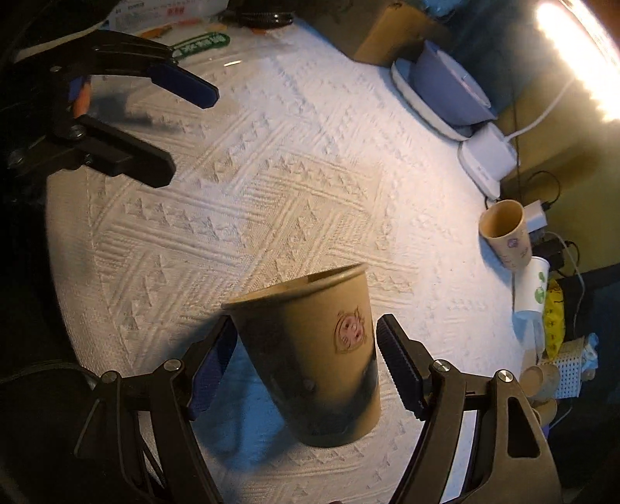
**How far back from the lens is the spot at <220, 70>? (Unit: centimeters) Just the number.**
17.6

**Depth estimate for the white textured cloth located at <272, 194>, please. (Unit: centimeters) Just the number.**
16.3

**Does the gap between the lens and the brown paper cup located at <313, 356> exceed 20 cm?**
No

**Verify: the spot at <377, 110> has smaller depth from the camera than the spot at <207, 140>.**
No

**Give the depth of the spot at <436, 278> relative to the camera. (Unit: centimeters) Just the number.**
20.2

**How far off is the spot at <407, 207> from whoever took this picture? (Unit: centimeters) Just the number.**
21.1

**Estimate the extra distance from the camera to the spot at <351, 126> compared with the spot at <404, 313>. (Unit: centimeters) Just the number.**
3.5

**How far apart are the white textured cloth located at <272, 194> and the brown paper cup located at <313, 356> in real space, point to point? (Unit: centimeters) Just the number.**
11.7

